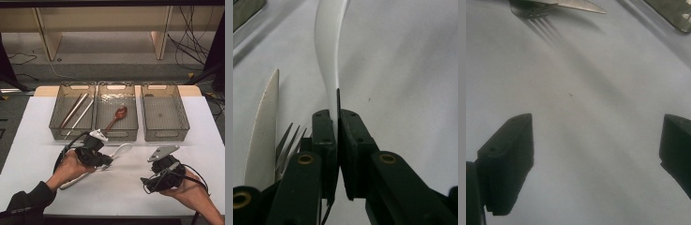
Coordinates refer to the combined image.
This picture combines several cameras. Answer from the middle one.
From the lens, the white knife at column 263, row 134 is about fourteen centimetres away.
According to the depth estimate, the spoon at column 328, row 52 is nine centimetres from the camera.
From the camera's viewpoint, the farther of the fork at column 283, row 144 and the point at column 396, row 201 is the fork at column 283, row 144.
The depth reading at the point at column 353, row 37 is twenty-one centimetres.
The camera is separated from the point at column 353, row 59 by twenty centimetres.
